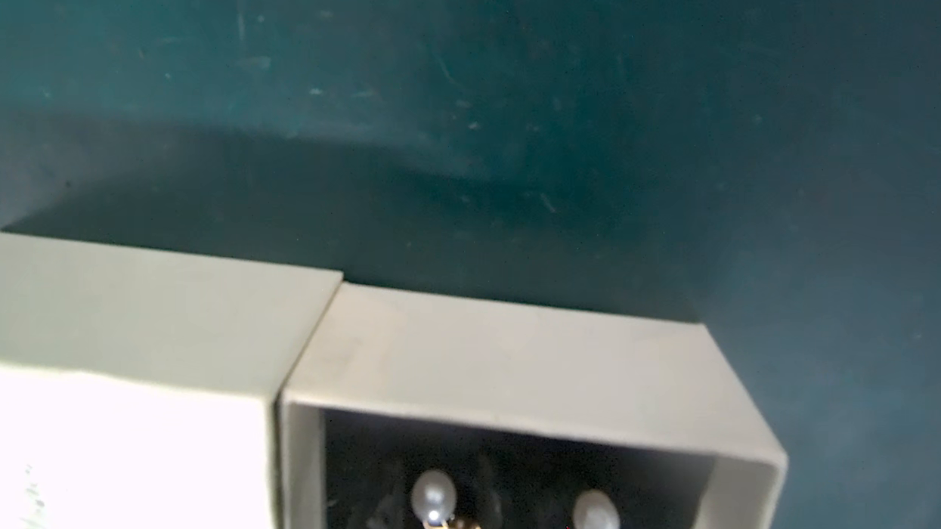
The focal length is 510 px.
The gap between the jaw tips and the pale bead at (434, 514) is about 0.016 m.
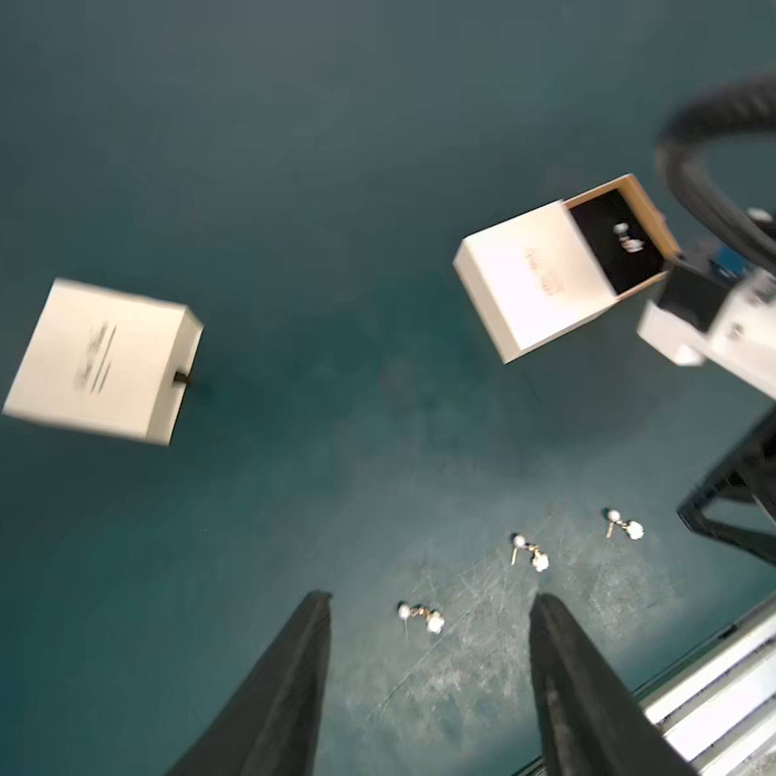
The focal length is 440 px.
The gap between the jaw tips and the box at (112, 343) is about 0.271 m.
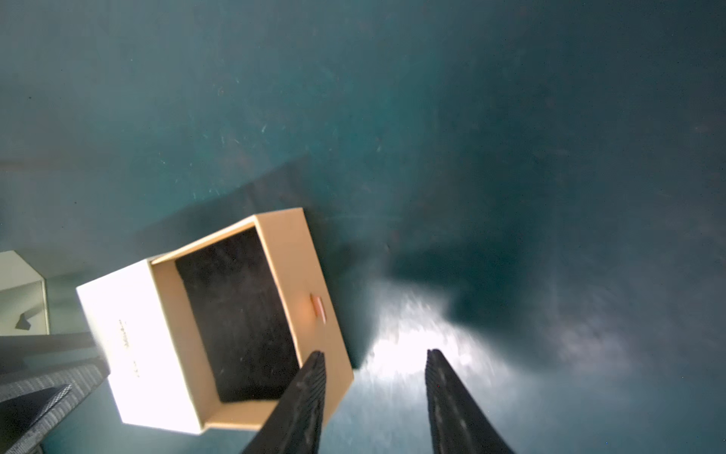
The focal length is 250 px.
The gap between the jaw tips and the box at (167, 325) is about 0.113 m.
